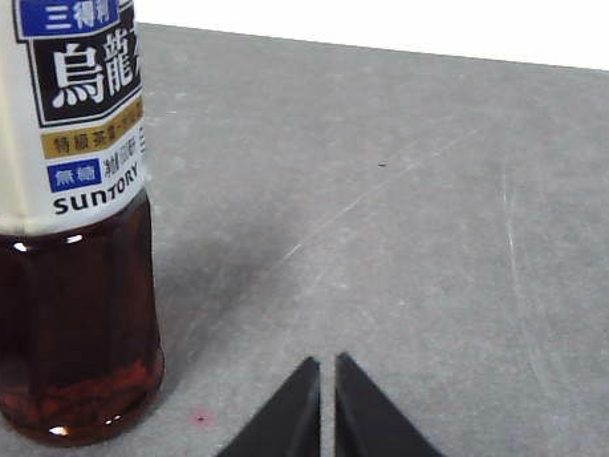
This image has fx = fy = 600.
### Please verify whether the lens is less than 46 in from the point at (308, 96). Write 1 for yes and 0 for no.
1

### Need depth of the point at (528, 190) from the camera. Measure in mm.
438 mm from the camera.

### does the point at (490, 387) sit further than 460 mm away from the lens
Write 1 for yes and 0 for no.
0

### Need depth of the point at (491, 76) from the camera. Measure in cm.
Roughly 65.1 cm from the viewpoint.

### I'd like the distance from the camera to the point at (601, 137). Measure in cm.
53.4 cm from the camera.

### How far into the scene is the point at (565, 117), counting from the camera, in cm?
It's about 56.7 cm away.

